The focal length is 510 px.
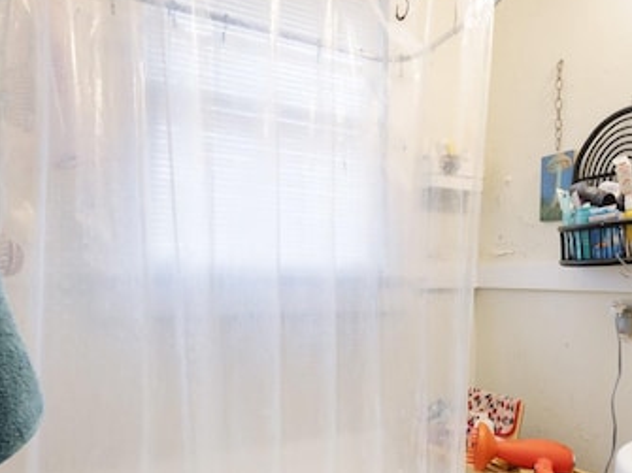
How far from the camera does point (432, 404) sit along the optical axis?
1.32 metres

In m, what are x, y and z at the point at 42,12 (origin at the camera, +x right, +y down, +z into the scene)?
(-0.50, -0.42, 1.12)

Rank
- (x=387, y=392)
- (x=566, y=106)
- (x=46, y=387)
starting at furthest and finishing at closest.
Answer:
1. (x=566, y=106)
2. (x=387, y=392)
3. (x=46, y=387)

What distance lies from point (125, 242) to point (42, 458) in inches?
18.2

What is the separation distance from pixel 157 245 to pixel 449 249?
2.36 feet

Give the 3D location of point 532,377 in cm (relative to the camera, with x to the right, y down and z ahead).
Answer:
(78, 51, 166)

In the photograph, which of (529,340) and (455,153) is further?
(529,340)

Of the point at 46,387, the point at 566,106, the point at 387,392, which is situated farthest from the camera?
the point at 566,106

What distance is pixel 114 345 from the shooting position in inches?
45.0

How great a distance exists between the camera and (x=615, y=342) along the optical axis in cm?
136

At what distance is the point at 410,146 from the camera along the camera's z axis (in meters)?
1.34

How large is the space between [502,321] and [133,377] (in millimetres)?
1297

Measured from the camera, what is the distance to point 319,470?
1258 millimetres

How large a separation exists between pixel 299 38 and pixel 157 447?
99 centimetres

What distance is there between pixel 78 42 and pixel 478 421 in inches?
57.2

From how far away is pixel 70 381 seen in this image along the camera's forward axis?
112cm

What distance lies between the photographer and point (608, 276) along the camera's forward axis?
1.38 m

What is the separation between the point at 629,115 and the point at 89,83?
139 cm

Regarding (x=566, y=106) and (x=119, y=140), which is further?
(x=566, y=106)

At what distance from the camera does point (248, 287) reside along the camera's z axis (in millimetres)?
1223

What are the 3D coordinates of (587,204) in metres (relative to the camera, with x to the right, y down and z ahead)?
(0.78, -0.09, 1.35)

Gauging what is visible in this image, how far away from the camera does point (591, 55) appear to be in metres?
1.55
